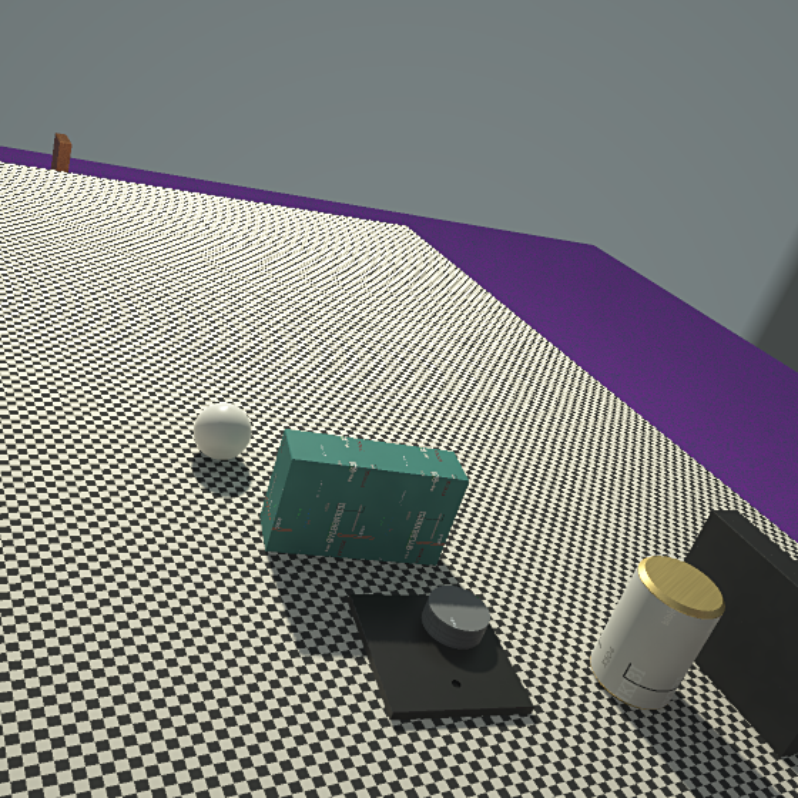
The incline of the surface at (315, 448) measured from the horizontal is 0°.
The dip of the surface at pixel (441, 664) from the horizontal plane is 0°.
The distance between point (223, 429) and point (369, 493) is 170 mm.
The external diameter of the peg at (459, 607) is 54 mm.
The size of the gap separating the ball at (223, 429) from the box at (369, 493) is 75 mm.
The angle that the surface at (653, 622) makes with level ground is 90°.
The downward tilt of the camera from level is 25°.
